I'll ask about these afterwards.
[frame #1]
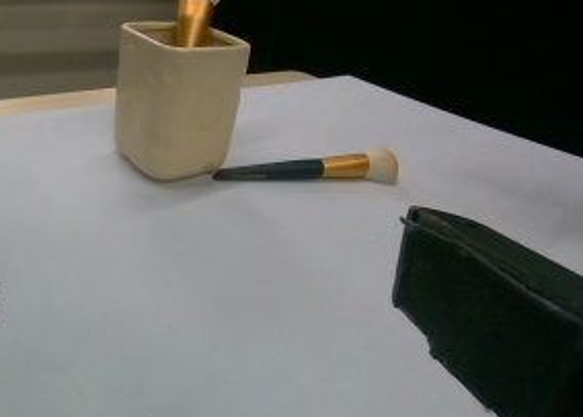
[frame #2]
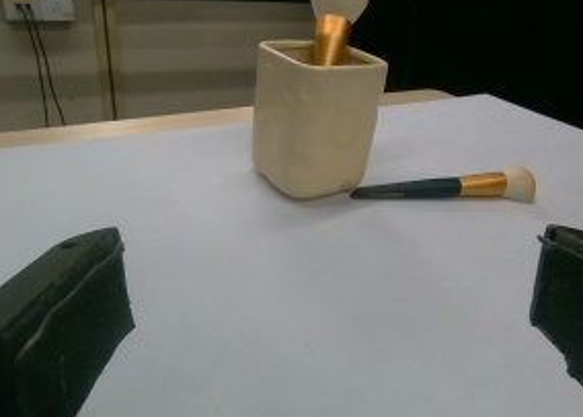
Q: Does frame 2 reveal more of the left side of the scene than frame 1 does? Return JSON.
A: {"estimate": "yes"}
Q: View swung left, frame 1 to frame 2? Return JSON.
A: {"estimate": "yes"}
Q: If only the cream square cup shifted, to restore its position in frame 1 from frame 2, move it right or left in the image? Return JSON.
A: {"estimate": "left"}
